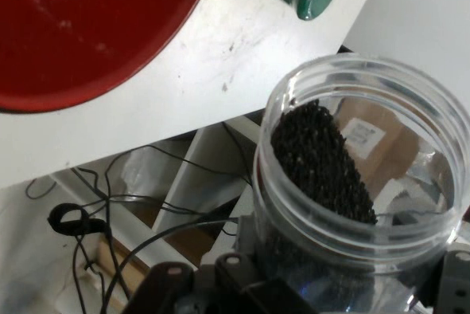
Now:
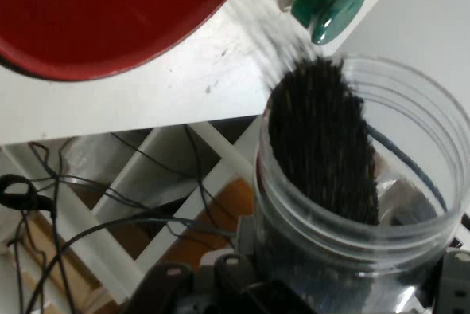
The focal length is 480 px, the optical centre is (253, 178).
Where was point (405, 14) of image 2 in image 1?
out of view
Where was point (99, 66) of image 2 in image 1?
[85, 87]
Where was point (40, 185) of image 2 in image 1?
[93, 208]
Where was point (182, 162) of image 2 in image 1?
[229, 162]
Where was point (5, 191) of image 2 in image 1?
[61, 220]
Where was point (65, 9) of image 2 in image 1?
[43, 38]
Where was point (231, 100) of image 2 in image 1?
[252, 92]
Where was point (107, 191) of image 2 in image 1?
[163, 203]
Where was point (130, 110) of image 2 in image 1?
[148, 123]
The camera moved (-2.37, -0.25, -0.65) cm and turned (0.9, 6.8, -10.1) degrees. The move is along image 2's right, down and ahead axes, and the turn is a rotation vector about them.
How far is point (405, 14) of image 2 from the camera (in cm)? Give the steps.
Match in image 1: out of view, so can't triangulate
Depth ~ 84.3 cm
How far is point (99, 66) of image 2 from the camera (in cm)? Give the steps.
Match in image 1: (85, 87)
Lens distortion: small
Corrected for the turn = (85, 87) rotated by (-0.9, -6.8, 10.1) degrees = (38, 56)
Shift in x = 38 - 99 = -61 px
Pixels from centre = 38 - 253 = -215 px
Depth = (focal length * move right - pixels from centre * move ahead) / shift = (480 * (-2.37) - (-215) * (-0.65)) / (-61) = (-1137.6 - 139.75) / (-61) = -1277.35 / (-61) = 20.9 cm
